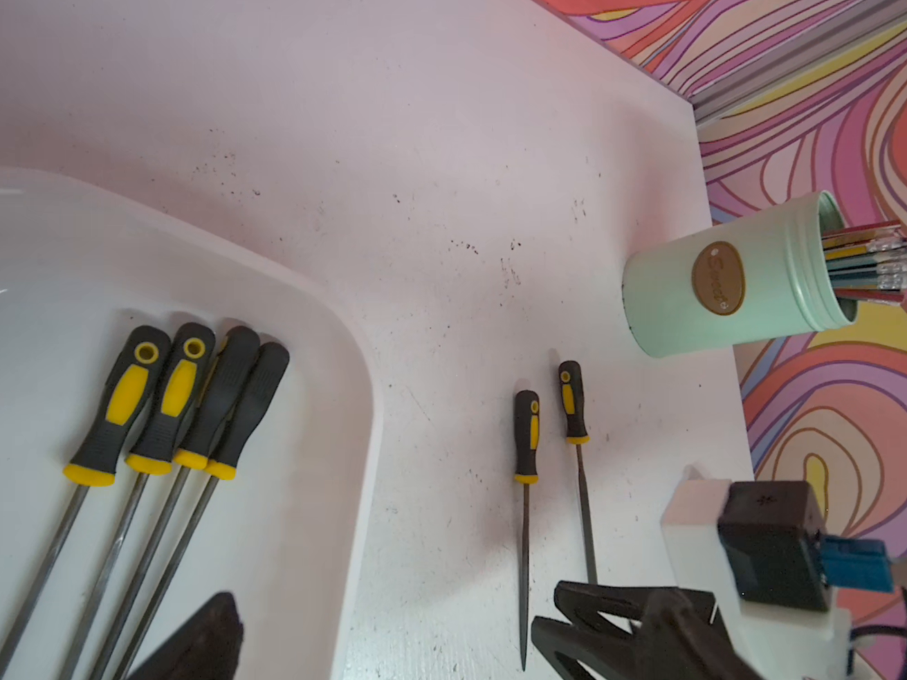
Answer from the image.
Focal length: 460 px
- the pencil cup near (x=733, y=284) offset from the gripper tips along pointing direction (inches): 12
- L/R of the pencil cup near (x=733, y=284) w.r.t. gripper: right
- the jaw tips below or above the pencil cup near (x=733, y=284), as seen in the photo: below
